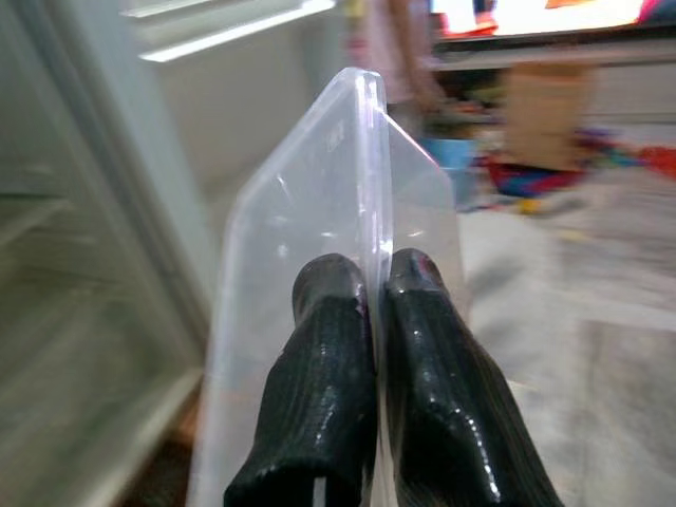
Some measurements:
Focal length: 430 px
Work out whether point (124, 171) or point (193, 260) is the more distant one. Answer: point (193, 260)
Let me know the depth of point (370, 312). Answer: ~8.3 centimetres
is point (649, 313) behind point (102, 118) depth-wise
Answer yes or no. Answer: yes
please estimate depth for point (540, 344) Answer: ~100.9 centimetres
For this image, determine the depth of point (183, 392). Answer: ~79.4 centimetres
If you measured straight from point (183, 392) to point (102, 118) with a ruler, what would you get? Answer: ~50.4 centimetres
